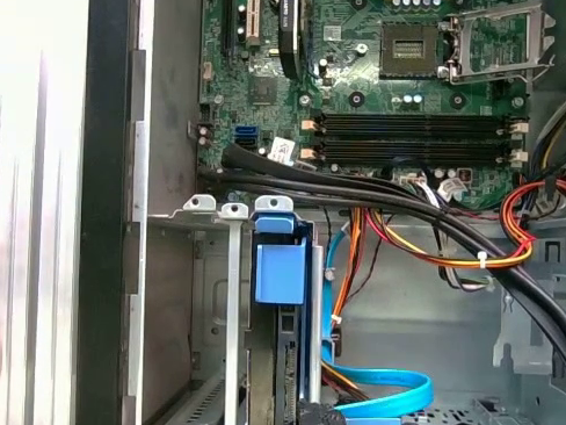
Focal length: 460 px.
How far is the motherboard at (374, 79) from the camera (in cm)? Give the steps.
Actual span: about 24.8 cm
Edges: (201, 72), (528, 86)
Apparent span = sqrt((528 - 201)^2 + (86 - 72)^2) = 327 px
Depth = focal length * actual span / apparent span = 460 * 24.8 / 327 = 34.9 cm
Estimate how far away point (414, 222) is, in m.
0.36
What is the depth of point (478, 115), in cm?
33.8
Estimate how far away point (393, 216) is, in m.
0.36
